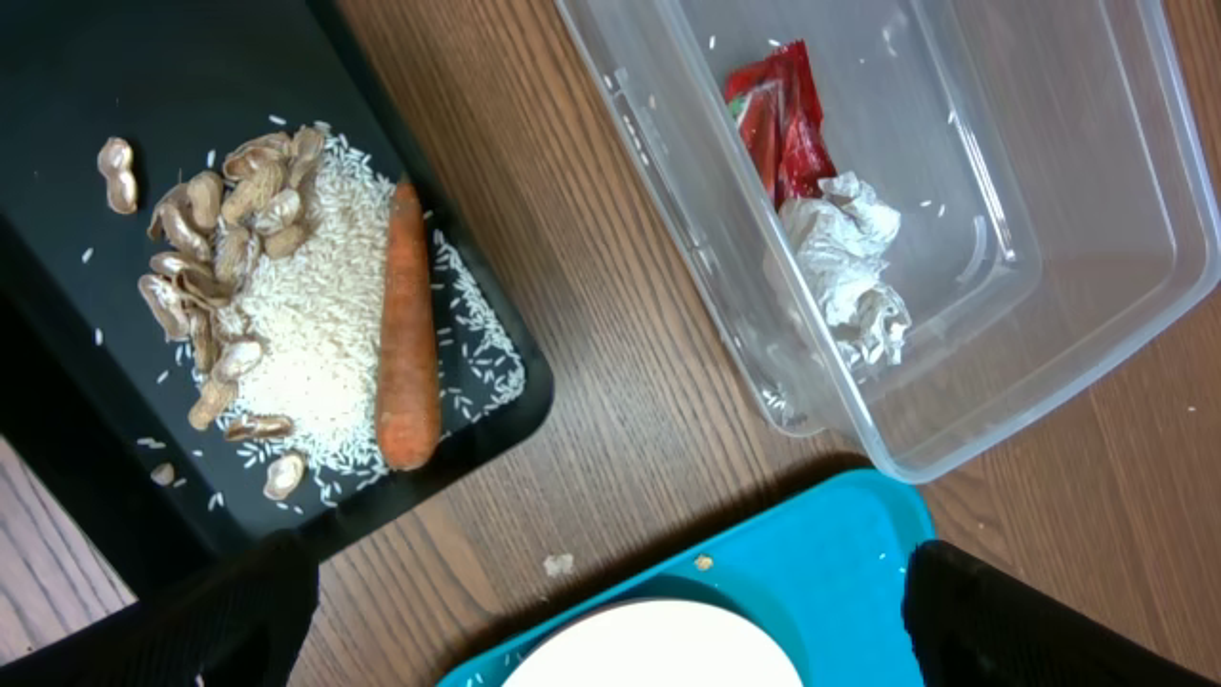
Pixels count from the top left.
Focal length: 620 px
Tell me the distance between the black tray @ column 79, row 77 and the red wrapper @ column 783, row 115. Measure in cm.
29.9 cm.
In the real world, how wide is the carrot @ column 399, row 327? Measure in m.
0.022 m.
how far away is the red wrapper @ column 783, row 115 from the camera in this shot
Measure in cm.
29.0 cm.
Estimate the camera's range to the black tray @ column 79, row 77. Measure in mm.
248 mm.
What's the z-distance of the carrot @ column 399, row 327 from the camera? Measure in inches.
10.6 in.
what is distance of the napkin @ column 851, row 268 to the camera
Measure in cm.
25.8 cm.
